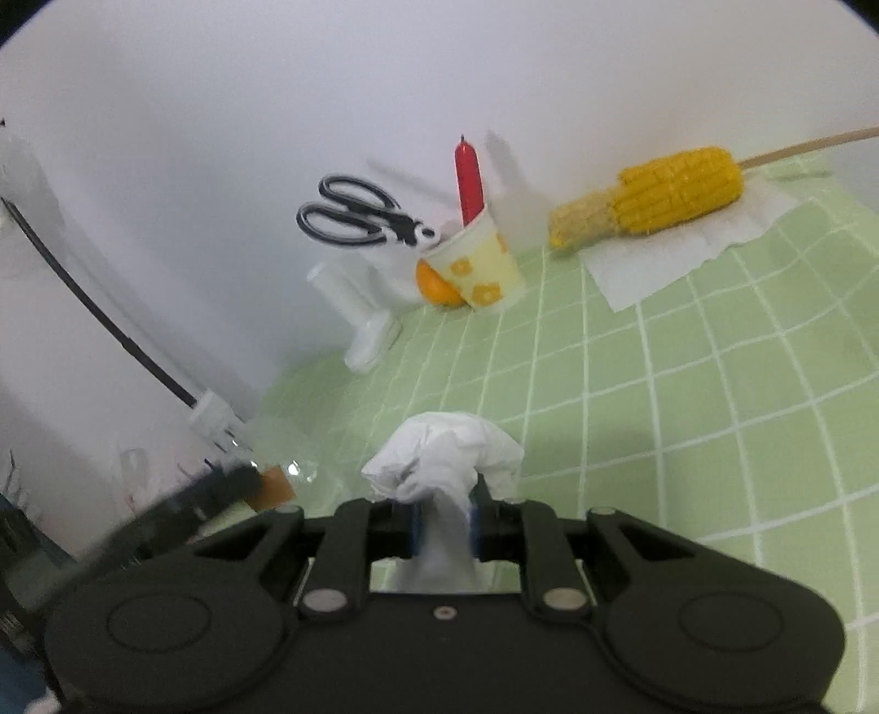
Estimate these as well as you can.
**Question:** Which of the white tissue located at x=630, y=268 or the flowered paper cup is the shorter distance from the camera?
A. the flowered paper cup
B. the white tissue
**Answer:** B

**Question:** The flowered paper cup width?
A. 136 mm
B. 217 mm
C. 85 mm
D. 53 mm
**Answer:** D

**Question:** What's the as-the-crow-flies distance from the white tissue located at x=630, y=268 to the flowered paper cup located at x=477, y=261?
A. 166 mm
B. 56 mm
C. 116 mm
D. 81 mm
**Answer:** C

